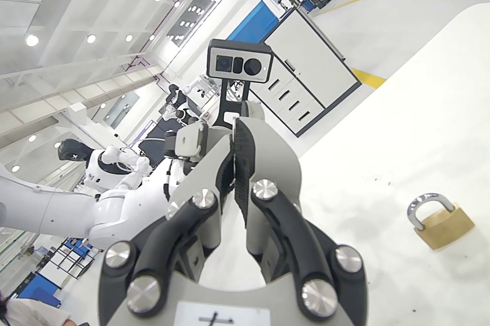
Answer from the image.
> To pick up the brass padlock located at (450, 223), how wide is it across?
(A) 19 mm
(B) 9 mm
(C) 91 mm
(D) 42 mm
(D)
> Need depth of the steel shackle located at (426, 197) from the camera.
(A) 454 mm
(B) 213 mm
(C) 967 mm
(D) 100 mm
(B)
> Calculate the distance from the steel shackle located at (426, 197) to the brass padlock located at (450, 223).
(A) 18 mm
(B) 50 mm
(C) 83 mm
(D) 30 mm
(D)
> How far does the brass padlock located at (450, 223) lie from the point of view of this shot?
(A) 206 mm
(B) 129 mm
(A)
